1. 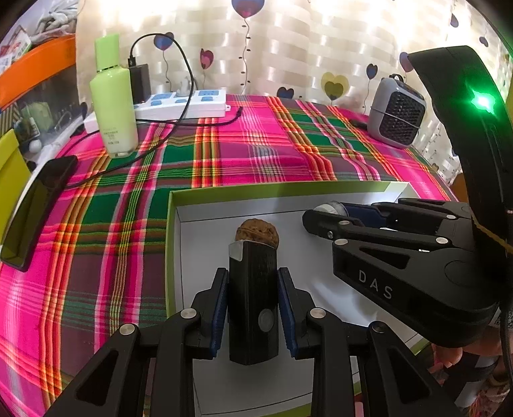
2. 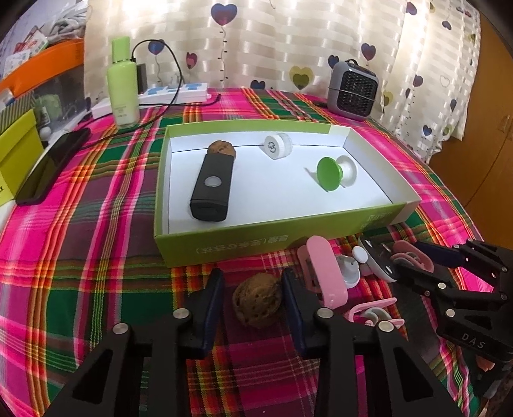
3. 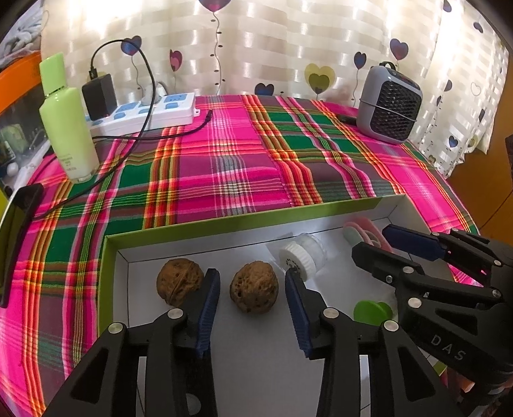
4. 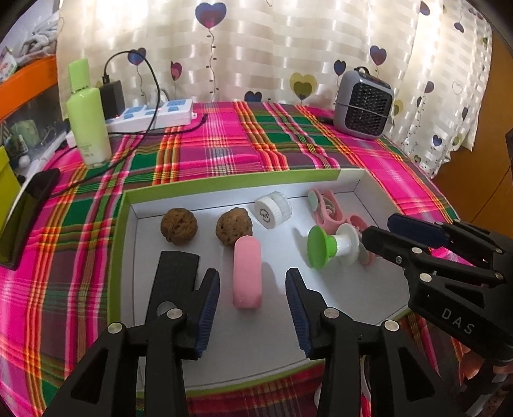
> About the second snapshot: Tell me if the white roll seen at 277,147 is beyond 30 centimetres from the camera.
no
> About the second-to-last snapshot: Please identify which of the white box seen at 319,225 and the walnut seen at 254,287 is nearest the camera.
That's the walnut.
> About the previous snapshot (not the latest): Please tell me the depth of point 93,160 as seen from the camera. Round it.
18 centimetres from the camera.
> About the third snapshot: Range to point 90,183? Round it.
17 centimetres from the camera.
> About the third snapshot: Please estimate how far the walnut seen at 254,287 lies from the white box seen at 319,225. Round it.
Roughly 7 centimetres.
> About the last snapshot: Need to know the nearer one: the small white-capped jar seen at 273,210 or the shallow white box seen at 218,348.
The closer one is the shallow white box.
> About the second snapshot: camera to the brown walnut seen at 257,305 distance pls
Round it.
Maybe 9 centimetres.
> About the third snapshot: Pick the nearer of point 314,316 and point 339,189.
That's point 314,316.
